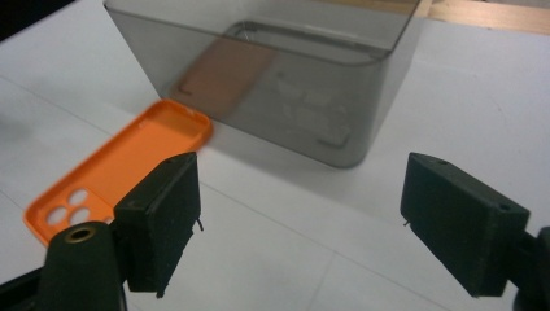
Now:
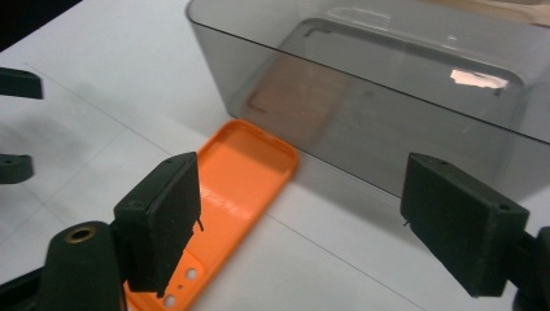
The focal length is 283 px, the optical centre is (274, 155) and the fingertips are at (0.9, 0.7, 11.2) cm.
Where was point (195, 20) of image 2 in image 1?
[111, 6]
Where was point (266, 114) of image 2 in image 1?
[192, 96]
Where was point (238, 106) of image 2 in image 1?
[167, 90]
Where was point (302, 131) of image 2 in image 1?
[219, 106]
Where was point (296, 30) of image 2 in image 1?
[227, 31]
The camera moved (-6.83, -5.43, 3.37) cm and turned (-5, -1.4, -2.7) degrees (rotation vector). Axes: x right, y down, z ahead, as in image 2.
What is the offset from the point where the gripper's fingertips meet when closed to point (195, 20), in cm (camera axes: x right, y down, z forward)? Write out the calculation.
In image 1: (111, 6)
Lens distortion: small
With the camera's turn undone = (111, 6) rotated by (5, 1.4, 2.7) degrees = (120, -33)
Parallax in x = 120 - 195 = -75 px
Pixels from centre = 120 - 274 = -154 px
Depth = (focal length * move right - pixels from centre * move ahead) / parallax = (283 * (-6.83) - (-154) * 3.37) / (-75) = (-1932.89 - (-518.98)) / (-75) = -1413.91 / (-75) = 18.9 cm
Right of the camera = (x - centre x) * depth / focal length = (195 - 274) * 18.9 / 283 = -5.3 cm
Down from the camera = (y - centre y) * depth / focal length = (20 - 155) * 18.9 / 283 = -9.0 cm
From the fingertips = (right, down, depth) - fingertips = (-5.3, -9.0, 18.9) - (0.9, 0.7, 11.2) = (-6.2, -9.7, 7.7) cm
If I closed now, would that point be between the fingertips? no
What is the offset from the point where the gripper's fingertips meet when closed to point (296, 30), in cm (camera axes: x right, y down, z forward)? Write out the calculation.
In image 1: (227, 31)
Lens distortion: small
With the camera's turn undone = (227, 31) rotated by (5, 1.4, 2.7) degrees = (239, -1)
Parallax in x = 239 - 296 = -57 px
Pixels from centre = 239 - 274 = -35 px
Depth = (focal length * move right - pixels from centre * move ahead) / parallax = (283 * (-6.83) - (-35) * 3.37) / (-57) = (-1932.89 - (-117.95)) / (-57) = -1814.94 / (-57) = 31.8 cm
Right of the camera = (x - centre x) * depth / focal length = (296 - 274) * 31.8 / 283 = 2.5 cm
Down from the camera = (y - centre y) * depth / focal length = (30 - 155) * 31.8 / 283 = -14.0 cm
From the fingertips = (right, down, depth) - fingertips = (2.5, -14.0, 31.8) - (0.9, 0.7, 11.2) = (1.6, -14.7, 20.6) cm
If I closed now, would that point be between the fingertips? no
